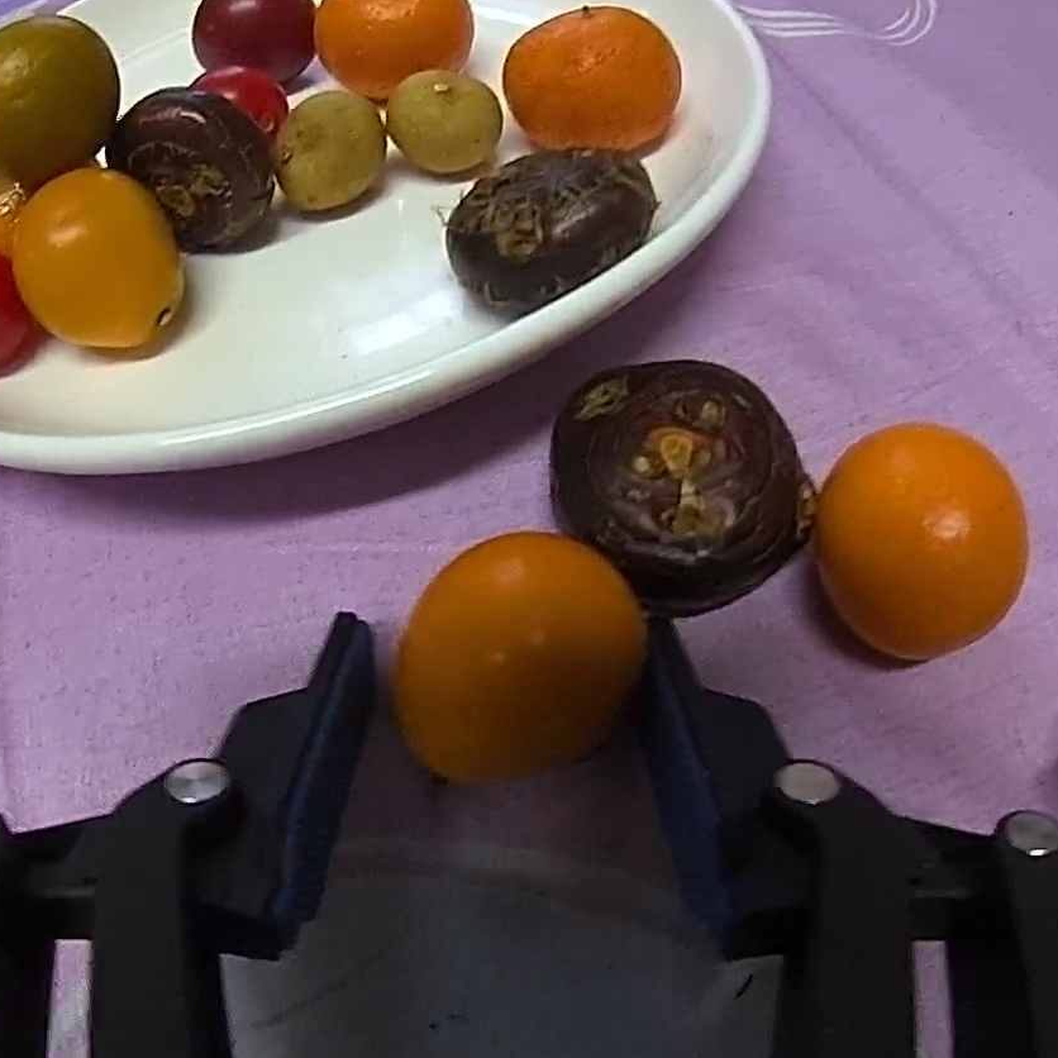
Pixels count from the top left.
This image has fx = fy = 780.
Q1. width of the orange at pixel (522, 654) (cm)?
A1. 3.7 centimetres

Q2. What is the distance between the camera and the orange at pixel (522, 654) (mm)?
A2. 97 millimetres

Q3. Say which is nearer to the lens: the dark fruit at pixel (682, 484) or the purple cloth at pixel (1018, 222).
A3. The dark fruit

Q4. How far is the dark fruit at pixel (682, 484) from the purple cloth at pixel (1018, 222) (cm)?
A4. 14.5 centimetres

